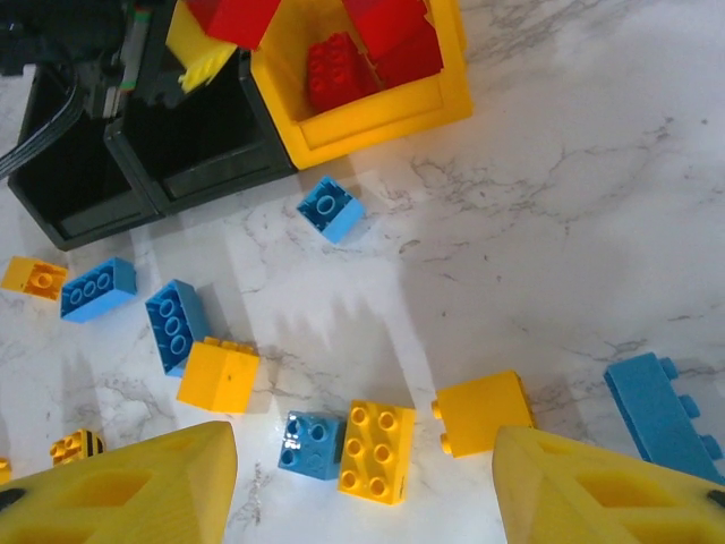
Input: Looking at this frame, should the TCP go left to align with the small blue lego at pixel (312, 442)? Yes or no?
Output: yes
Input: sideways move needed to align with the yellow lego at pixel (380, 450) (mm)? A rough figure will do.
Output: right: 7 millimetres
Input: Tell me whether the yellow lego at pixel (380, 450) is above or below the gripper axis in the wrist view, and how far. Use mm. A rough figure will do.
Output: down: 105 millimetres
Input: How far is the yellow lego at pixel (380, 450) beyond where the jaws currently end, along the gripper axis (mm)? A rough figure will do.
Output: 100 millimetres
